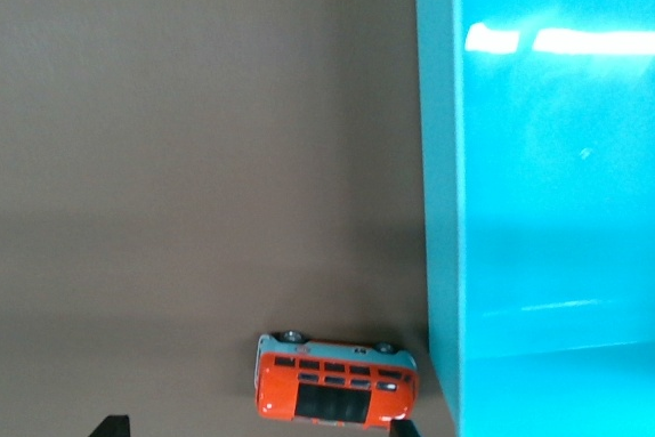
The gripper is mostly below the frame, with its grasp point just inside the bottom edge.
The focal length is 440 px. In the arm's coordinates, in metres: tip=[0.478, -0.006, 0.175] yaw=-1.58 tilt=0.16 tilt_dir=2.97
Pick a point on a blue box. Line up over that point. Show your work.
Blue box: pixel (539, 80)
Spot straight below the gripper: (282, 282)
Offset right in the image: about 0.175 m
Offset up in the image: about 0.142 m
Image right, in the arm's axes = (cos(yaw), sin(yaw)) = (cos(-1.58), sin(-1.58)) = (-0.009, -1.000)
Image up, in the arm's axes = (-sin(yaw), cos(yaw)) = (1.000, -0.009)
Move = offset right * image right + offset up * image up = 0.175 * (-0.009, -1.000) + 0.142 * (1.000, -0.009) = (0.140, -0.176) m
New position = tip + move = (0.478, -0.006) + (0.140, -0.176) = (0.618, -0.182) m
Distance to move = sqrt(0.140^2 + (-0.176)^2) = 0.225 m
Lined up to begin with (within 0.02 m)? 0.225 >= 0.02, so no
